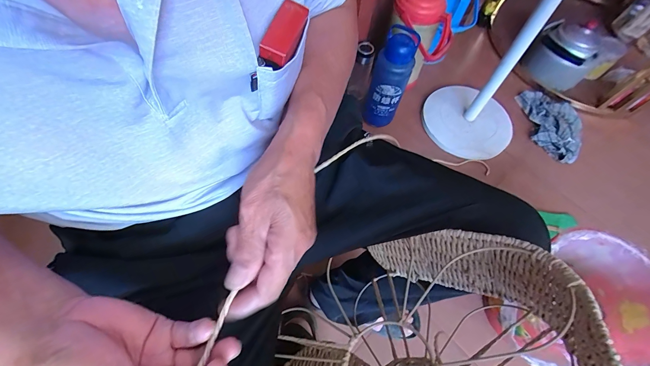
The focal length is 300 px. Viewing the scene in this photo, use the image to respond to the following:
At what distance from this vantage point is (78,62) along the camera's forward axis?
0.598ft

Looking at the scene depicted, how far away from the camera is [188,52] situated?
8.60 inches

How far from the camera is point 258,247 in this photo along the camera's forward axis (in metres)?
0.256

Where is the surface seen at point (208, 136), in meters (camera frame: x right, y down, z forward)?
(-0.112, -0.045, 0.286)

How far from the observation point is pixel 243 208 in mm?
254

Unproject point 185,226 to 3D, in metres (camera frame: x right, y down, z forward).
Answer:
(-0.159, 0.049, 0.339)

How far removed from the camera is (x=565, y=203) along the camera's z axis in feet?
3.062

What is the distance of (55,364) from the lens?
0.198m

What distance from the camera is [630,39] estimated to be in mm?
1123

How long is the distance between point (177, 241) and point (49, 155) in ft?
0.501

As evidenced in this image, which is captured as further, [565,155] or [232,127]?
[565,155]

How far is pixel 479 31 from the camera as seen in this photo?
1181mm

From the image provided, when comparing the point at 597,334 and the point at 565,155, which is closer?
the point at 597,334

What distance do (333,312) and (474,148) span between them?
2.172ft

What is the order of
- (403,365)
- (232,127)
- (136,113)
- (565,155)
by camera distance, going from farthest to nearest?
(565,155), (403,365), (232,127), (136,113)

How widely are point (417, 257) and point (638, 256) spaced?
0.511m

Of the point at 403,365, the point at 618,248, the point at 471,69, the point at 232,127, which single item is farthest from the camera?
the point at 471,69

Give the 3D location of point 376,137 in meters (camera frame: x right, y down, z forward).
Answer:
(0.076, -0.066, 0.437)

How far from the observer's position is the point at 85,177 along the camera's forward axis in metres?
0.238

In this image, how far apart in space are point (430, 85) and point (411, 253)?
1000mm

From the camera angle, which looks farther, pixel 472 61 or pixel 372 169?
pixel 472 61

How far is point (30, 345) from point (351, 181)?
0.334 metres

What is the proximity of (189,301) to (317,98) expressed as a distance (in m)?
0.259
